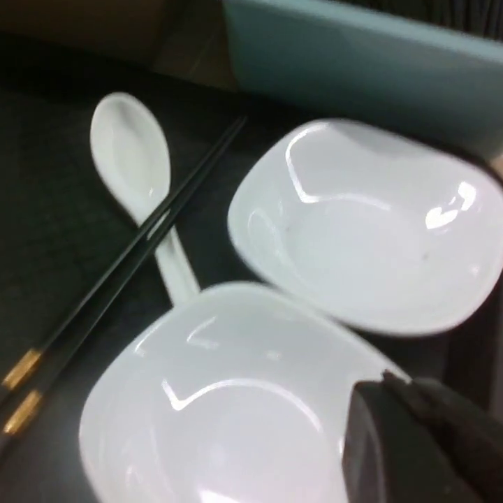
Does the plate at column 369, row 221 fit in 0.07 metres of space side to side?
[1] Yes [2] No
2
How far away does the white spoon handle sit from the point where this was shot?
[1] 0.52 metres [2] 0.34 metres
2
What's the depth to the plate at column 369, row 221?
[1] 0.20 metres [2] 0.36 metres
2
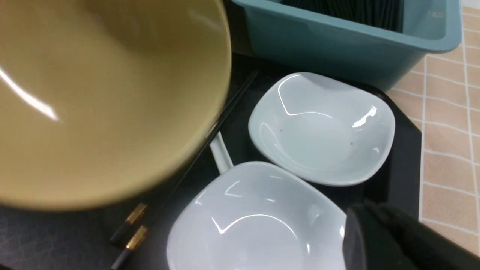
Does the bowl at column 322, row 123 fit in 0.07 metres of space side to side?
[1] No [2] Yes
1
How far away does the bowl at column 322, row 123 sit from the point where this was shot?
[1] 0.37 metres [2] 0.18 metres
1
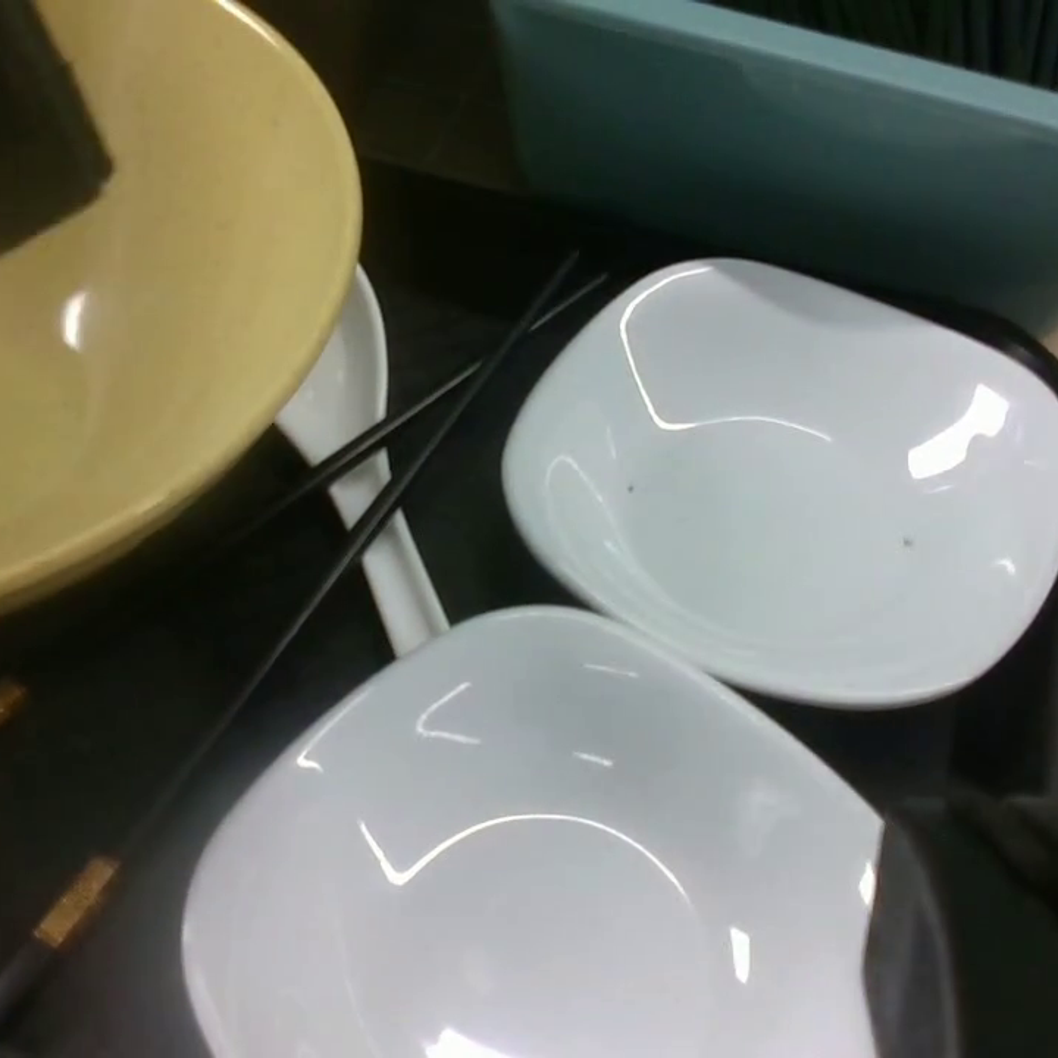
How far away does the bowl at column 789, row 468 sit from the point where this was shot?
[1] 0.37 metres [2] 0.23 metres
1
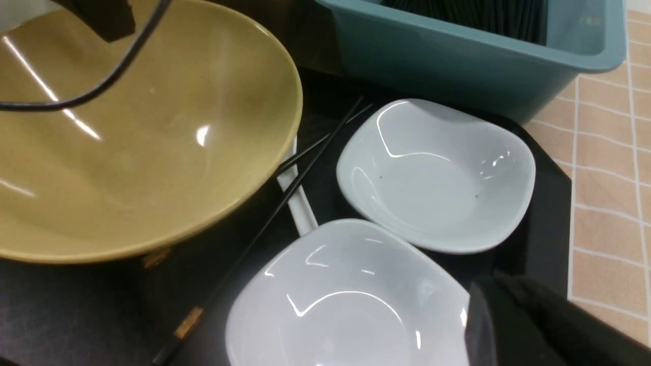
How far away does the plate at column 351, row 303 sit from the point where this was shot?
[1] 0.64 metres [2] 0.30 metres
2
